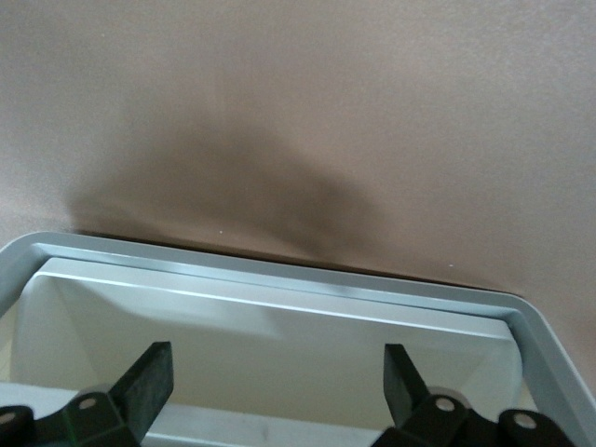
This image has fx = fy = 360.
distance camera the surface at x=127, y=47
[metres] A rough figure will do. It's 0.14 metres away.
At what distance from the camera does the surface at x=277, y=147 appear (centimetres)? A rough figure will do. Somewhere near 16 centimetres.
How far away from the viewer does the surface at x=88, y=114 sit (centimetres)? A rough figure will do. Around 16 centimetres.
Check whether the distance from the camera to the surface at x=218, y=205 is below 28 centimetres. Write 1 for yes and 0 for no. 1
